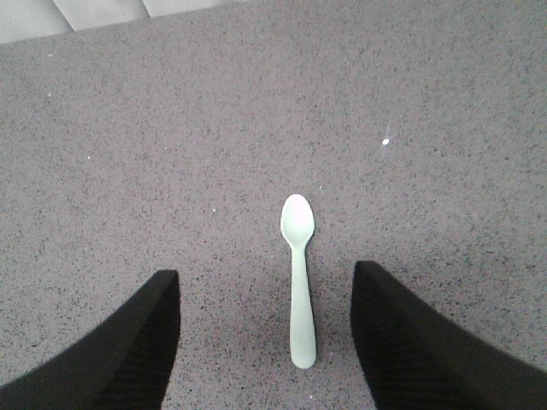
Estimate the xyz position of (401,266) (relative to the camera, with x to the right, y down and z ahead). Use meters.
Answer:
(0.123, 0.071, 0.386)

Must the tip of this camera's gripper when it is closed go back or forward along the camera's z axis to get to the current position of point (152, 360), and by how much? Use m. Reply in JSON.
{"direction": "back", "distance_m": 0.028}

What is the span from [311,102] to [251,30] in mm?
149

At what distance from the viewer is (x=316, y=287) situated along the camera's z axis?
39.2cm

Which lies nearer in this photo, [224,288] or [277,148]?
[224,288]

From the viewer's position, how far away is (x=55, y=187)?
506 millimetres

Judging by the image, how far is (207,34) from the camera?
57.1 centimetres

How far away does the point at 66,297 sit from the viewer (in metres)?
0.439

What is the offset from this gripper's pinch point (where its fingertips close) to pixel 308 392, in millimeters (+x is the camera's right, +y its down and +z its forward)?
(36, 140, 236)

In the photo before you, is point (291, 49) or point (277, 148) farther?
point (291, 49)

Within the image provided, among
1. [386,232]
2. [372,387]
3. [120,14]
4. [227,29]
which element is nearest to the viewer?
[372,387]

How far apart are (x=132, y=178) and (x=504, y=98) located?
40.9cm

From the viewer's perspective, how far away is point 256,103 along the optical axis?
501mm

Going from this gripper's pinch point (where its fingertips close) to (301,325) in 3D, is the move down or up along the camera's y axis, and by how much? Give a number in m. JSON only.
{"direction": "down", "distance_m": 0.090}

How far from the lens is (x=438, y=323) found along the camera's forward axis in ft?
0.291

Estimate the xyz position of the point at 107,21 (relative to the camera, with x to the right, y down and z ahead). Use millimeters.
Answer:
(-228, -241, 618)

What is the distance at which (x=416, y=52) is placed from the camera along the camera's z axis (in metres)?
0.488

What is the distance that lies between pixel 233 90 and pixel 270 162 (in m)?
0.116

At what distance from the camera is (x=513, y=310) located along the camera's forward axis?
353mm

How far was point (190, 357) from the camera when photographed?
389mm

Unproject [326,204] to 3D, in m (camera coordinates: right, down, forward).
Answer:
(0.062, 0.017, 0.426)

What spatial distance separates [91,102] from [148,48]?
0.107 meters

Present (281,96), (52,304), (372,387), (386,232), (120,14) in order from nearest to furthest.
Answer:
(372,387) < (386,232) < (52,304) < (281,96) < (120,14)

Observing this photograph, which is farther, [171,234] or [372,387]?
[171,234]

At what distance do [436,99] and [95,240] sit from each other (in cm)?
39.7

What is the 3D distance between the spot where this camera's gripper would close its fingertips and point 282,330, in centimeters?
28.0

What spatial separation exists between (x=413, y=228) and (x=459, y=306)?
7.6cm
